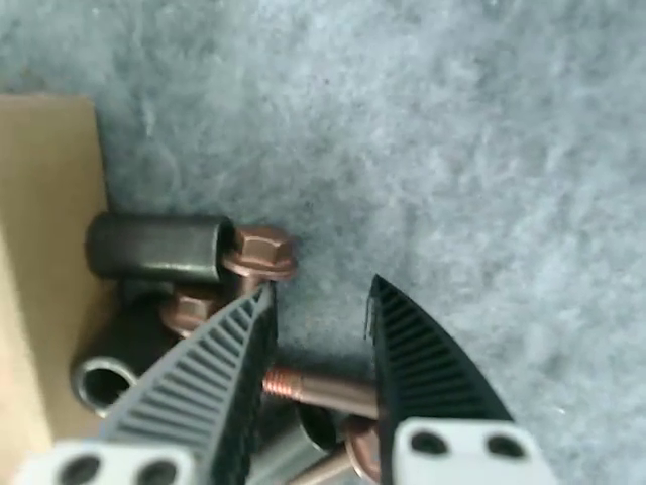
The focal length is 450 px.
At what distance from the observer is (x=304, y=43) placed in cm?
10.0

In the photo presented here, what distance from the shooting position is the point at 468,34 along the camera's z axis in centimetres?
9.8

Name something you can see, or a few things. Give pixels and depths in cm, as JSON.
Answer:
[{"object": "bolted sleeve", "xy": [156, 248], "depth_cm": 11.1}, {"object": "loose bolt", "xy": [318, 389], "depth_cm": 12.2}, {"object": "empty sleeve", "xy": [101, 384], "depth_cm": 11.1}]

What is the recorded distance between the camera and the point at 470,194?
0.363 ft

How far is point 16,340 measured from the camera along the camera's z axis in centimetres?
9.5

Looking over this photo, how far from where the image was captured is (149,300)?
4.90 inches

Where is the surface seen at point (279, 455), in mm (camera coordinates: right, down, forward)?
(-12, 58, 129)

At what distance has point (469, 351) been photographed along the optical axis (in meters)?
0.127

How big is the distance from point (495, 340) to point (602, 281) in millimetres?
30

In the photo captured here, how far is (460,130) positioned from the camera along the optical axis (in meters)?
0.105

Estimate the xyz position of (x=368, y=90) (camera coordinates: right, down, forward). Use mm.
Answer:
(11, -36, 103)

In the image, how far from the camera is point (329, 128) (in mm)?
107

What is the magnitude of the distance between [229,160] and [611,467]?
0.475 ft

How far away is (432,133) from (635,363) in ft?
0.279

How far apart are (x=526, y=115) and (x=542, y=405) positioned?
0.083 m
